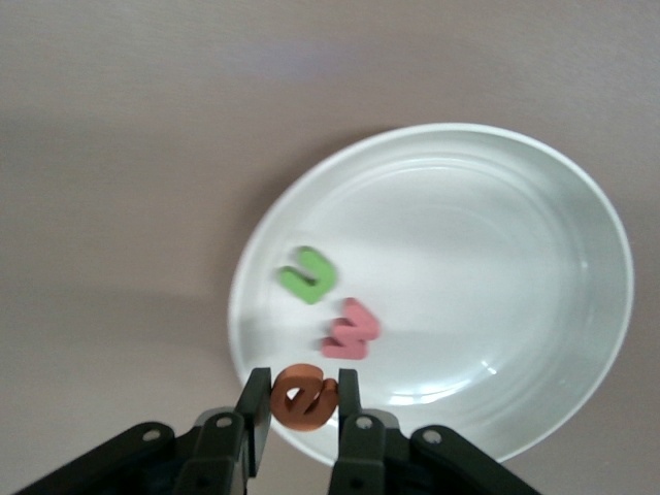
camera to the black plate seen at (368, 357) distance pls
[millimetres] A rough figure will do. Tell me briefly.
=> There isn't a black plate in this view.
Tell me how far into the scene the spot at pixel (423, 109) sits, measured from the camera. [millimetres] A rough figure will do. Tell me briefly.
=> That's 187 millimetres.
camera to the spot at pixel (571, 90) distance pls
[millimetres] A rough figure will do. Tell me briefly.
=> Depth: 186 millimetres.
